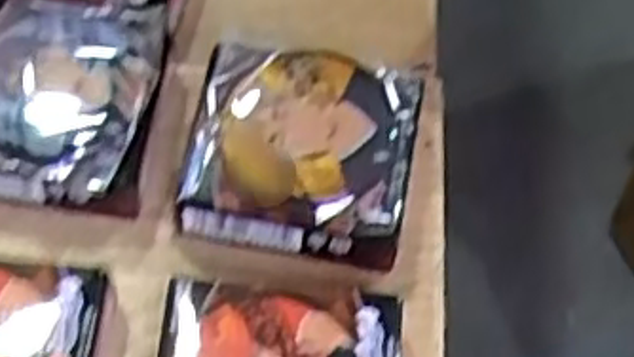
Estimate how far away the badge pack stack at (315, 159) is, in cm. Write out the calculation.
Endpoints: (189, 130), (410, 178)
Real size ~ 7.4 cm
Size in pixels = sqrt((410 - 189)**2 + (178 - 130)**2) = 226 px
Focal length ~ 1060 px
Distance = focal length * real size / size in pixels = 1060 * 7.4 / 226 = 34.7 cm
